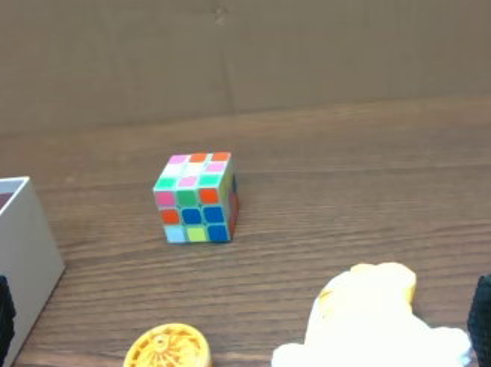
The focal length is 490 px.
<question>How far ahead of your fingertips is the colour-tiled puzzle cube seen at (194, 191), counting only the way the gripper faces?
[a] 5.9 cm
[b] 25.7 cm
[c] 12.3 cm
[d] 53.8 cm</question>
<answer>[b] 25.7 cm</answer>
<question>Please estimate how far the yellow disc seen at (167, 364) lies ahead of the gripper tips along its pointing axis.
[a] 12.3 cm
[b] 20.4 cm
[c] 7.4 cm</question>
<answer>[a] 12.3 cm</answer>
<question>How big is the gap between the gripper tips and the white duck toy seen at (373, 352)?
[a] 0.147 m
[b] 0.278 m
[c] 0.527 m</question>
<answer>[a] 0.147 m</answer>
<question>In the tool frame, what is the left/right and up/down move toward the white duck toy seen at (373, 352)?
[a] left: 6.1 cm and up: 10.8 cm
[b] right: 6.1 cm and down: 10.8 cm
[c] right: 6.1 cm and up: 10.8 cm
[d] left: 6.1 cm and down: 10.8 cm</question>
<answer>[b] right: 6.1 cm and down: 10.8 cm</answer>
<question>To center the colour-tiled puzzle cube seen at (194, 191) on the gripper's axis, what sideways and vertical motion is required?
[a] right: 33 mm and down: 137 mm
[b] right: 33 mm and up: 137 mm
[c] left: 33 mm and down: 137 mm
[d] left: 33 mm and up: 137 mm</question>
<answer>[c] left: 33 mm and down: 137 mm</answer>
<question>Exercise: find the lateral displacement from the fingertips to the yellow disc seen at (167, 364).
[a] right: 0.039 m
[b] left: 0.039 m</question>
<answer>[b] left: 0.039 m</answer>
